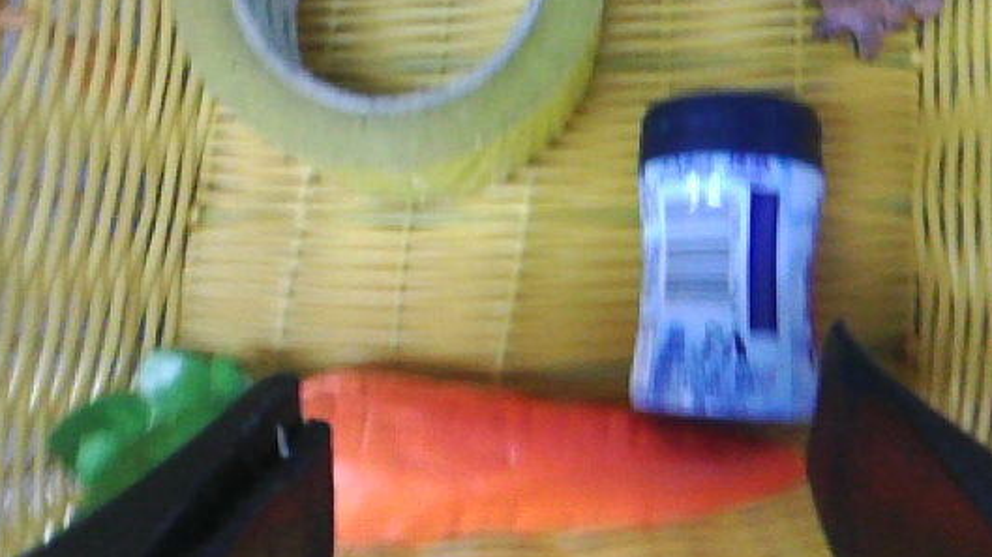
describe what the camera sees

A woven basket-like surface holds a roll of yellowish tape, a white and blue container with a dark lid, and an orange carrot with a green top, with dark gripper fingers at the lower edges.

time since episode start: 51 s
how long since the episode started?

51 s

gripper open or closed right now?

It's open, with a wide gap between the two fingers.

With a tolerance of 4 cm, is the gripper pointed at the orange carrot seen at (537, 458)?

no

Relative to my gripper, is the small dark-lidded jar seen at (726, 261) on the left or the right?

Right, as far as I can tell.

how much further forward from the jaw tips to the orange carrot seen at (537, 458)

Approximately 9.1 cm.

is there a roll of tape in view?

Yes, there's a roll of tape near the top edge.

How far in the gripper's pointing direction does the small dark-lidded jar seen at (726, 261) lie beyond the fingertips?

Approximately 10.6 cm.

